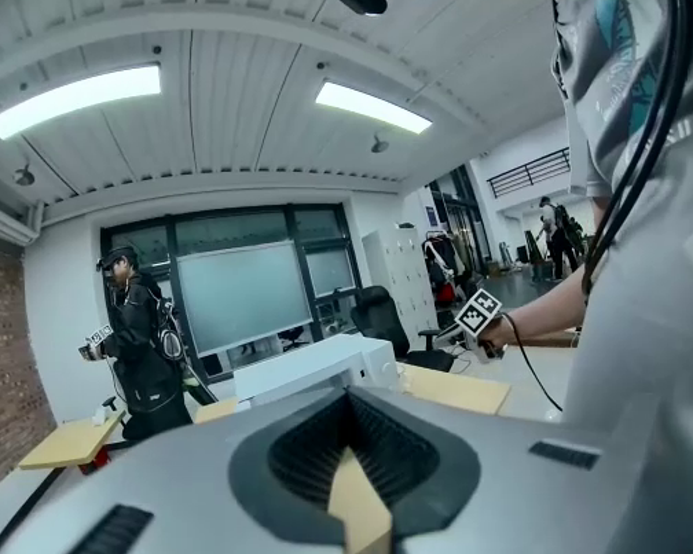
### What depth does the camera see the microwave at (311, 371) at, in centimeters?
57 cm.

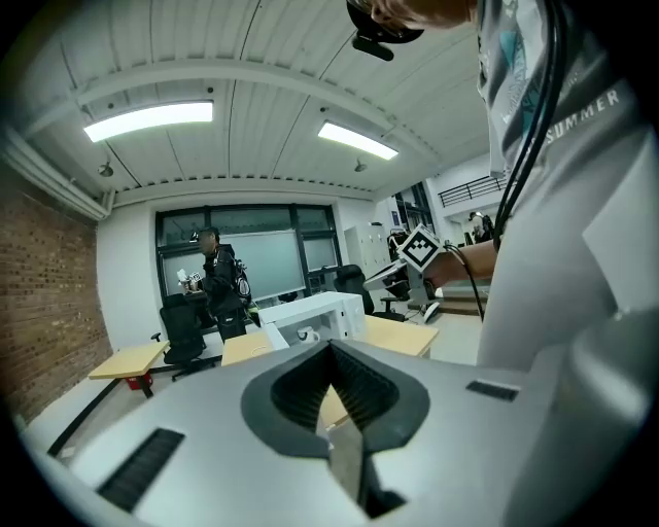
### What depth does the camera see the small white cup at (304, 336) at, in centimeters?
71 cm.

